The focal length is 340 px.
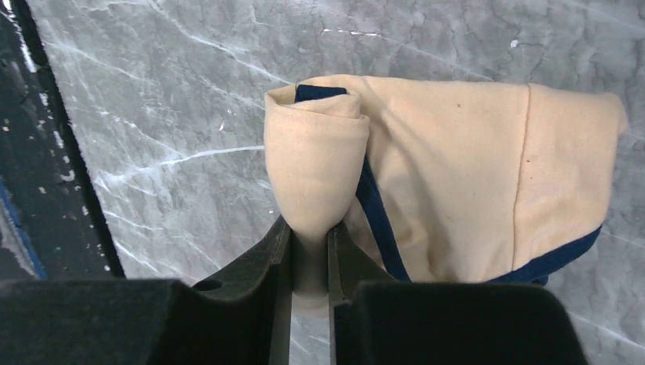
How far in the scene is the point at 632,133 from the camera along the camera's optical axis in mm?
112

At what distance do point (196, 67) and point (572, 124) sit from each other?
0.472ft

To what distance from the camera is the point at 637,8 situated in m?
0.099

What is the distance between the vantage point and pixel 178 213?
182mm

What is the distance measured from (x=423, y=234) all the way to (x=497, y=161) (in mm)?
39

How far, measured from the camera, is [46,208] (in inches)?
8.16

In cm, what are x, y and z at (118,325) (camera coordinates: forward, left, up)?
(3.1, 1.8, -1.3)

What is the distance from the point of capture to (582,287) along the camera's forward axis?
0.451 feet

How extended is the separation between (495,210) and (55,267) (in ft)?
0.874

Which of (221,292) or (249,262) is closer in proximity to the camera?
(221,292)

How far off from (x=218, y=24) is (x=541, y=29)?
11.6cm

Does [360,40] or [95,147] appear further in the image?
[95,147]

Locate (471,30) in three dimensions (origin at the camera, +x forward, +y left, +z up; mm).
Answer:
(113, -50, 51)

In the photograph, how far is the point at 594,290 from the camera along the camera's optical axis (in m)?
0.137

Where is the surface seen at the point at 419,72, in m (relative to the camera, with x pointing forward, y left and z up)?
(0.123, -0.035, 0.040)

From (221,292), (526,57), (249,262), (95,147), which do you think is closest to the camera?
(221,292)

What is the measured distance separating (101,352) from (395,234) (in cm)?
11.7

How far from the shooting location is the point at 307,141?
0.362ft

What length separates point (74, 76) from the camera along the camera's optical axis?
0.543 ft

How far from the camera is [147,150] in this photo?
0.171 m

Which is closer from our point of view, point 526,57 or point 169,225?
point 526,57

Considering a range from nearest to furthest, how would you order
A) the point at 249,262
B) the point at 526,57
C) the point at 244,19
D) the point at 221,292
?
the point at 221,292, the point at 249,262, the point at 526,57, the point at 244,19

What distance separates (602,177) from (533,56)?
1.90 inches
